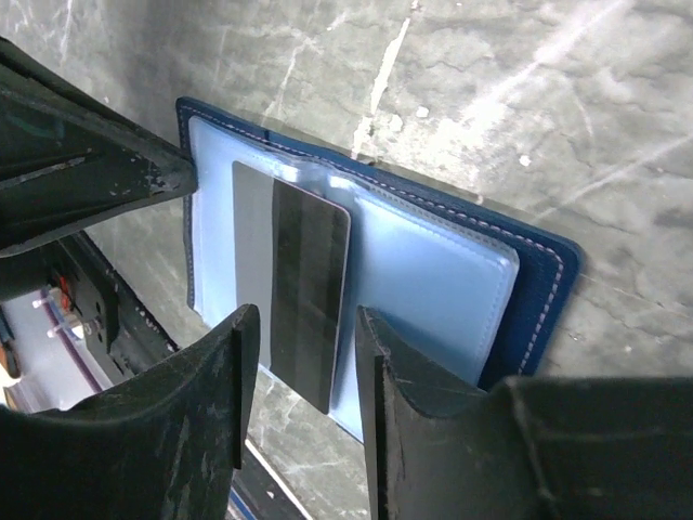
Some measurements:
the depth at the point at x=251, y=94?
about 16 cm
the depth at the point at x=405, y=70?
about 12 cm
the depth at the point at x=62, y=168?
about 16 cm
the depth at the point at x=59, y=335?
about 43 cm
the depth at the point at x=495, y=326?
about 12 cm
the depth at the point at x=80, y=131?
about 16 cm
